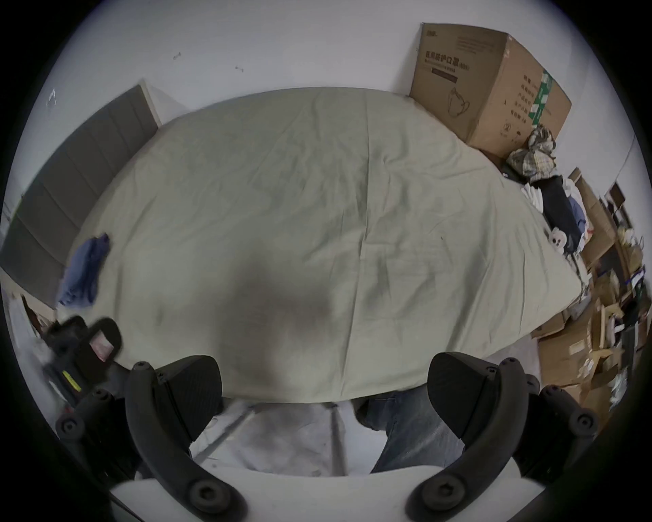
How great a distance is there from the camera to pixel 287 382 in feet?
0.624

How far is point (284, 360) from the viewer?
0.661 ft

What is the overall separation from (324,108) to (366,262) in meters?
0.601

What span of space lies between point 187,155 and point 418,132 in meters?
0.714

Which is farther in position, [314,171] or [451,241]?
[314,171]

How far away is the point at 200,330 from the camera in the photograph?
0.212 meters

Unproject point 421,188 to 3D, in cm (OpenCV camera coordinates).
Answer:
(19.3, -14.7, 34.0)

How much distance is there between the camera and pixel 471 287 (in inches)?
9.66

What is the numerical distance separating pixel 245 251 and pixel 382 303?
0.671 feet

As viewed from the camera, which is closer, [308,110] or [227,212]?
[227,212]

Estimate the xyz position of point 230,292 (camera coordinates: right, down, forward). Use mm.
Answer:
(-129, 42, 239)

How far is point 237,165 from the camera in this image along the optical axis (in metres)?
0.372

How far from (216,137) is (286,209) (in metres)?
0.442

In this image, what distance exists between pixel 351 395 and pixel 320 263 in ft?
0.568

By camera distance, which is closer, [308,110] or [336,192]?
[336,192]

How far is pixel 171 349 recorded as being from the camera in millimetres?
195

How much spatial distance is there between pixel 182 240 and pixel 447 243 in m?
0.457

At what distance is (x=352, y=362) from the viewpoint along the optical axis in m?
0.202

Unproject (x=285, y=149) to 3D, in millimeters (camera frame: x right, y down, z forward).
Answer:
(-94, -260, 395)

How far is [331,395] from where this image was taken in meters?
0.187

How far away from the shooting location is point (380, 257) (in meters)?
0.266

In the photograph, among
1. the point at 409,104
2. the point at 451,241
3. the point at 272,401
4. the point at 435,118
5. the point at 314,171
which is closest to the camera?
the point at 272,401

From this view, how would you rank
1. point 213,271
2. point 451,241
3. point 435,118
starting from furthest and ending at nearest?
point 435,118 > point 451,241 > point 213,271
